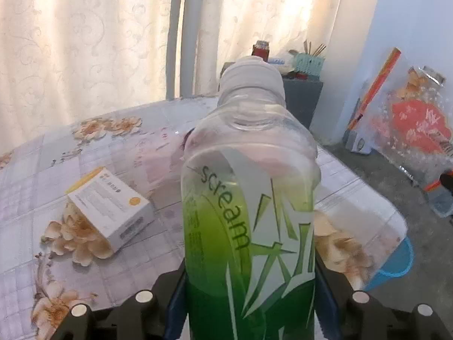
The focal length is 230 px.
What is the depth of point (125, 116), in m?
0.420
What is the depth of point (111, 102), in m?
0.802
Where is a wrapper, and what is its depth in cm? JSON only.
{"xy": [425, 125], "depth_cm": 17.0}
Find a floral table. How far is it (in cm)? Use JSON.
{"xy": [99, 282], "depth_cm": 19.3}
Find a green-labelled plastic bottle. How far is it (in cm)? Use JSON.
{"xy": [249, 245], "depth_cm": 7.5}
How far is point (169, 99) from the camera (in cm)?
48.9
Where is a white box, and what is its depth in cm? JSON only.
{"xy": [114, 207], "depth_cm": 22.6}
